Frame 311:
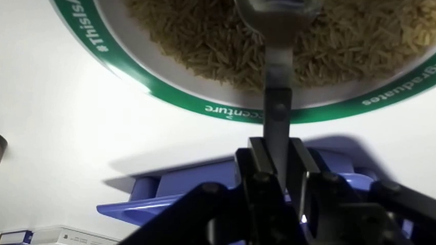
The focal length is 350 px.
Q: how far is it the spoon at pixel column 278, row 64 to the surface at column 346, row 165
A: Best guess: 197 millimetres.
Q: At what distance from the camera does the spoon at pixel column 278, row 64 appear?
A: About 152 millimetres.
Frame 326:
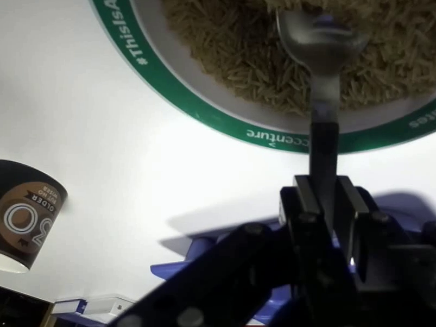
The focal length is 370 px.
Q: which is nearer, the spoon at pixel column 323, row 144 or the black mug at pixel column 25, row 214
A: The closer one is the spoon.
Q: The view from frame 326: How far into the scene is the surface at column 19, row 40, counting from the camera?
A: About 249 millimetres from the camera.
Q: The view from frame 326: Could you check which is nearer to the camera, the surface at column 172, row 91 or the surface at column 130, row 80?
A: The surface at column 172, row 91 is closest.
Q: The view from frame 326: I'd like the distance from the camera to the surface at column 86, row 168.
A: It's 381 millimetres away.
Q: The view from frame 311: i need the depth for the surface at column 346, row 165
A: I'd say 317 millimetres.
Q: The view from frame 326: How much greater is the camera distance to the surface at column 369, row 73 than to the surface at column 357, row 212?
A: Approximately 26 millimetres.
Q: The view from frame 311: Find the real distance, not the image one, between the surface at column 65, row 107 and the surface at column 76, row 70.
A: It comes to 66 millimetres.
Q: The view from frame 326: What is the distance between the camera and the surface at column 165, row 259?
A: Looks like 574 millimetres.
